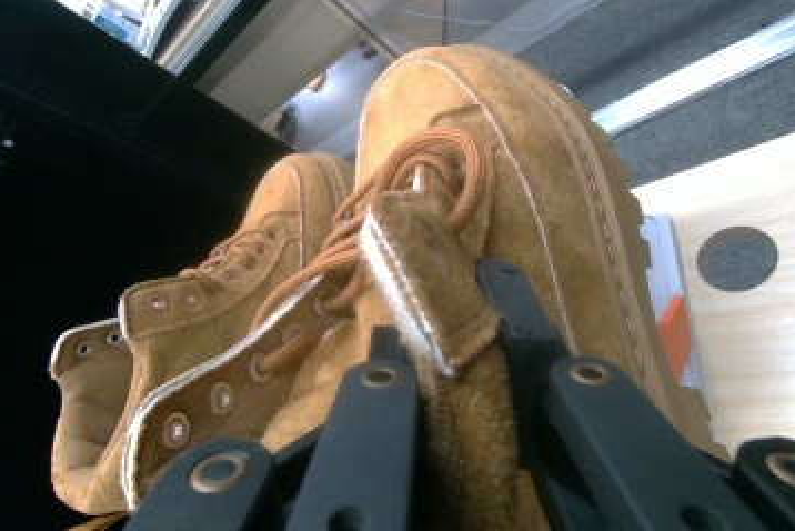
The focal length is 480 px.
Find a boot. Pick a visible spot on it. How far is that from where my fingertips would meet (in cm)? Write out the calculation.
Where the fingertips would meet: pixel (452, 292), depth: about 11.2 cm
Boot: pixel (185, 314), depth: about 23.2 cm
Ahead = object depth - fingertip depth = 23.2 - 11.2 = 12.0 cm
Right of the fingertips: about -11.9 cm
Down from the fingertips: about 1.7 cm
Distance = sqrt(ahead^2 + right^2 + down^2) = sqrt(12.0^2 + (-11.9)^2 + 1.7^2) = 17.0 cm
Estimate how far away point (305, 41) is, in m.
1.733
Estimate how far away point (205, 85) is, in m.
2.013
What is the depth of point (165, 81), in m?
1.311
